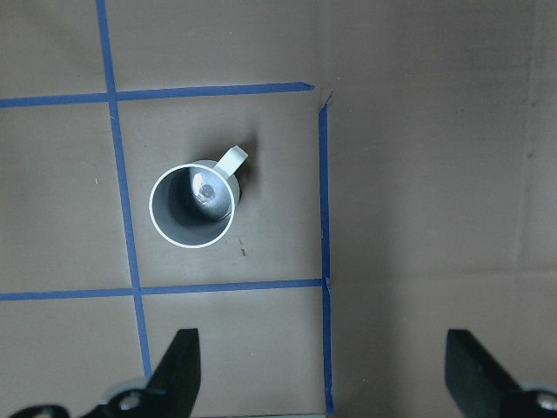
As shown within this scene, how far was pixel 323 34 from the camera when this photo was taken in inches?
17.78

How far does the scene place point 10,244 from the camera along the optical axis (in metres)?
0.497

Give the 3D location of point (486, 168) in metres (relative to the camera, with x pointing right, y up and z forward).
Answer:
(0.246, 0.050, 0.484)

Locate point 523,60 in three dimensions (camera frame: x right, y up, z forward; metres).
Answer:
(0.277, 0.171, 0.459)

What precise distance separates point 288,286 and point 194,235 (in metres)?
0.146

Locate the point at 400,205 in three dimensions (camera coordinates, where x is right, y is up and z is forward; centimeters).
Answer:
(14.6, 0.7, 49.3)

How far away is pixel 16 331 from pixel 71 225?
166 mm

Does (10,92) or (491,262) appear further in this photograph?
(491,262)

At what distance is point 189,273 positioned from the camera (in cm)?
50.9

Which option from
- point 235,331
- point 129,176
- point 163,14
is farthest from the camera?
point 235,331

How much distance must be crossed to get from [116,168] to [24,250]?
0.519ft

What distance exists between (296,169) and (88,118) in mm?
249

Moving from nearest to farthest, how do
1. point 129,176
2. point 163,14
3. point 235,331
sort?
point 163,14
point 129,176
point 235,331

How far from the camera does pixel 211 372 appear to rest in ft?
1.764

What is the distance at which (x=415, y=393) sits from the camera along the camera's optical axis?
0.547 m

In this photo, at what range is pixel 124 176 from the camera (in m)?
0.482

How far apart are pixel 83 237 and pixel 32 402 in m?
0.252

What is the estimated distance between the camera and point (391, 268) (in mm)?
510

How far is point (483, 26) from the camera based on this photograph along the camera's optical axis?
1.481 ft

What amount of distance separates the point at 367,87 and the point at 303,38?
91 mm

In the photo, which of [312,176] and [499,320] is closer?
[312,176]

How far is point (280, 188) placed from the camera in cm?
48.8

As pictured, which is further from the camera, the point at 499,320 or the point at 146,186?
the point at 499,320
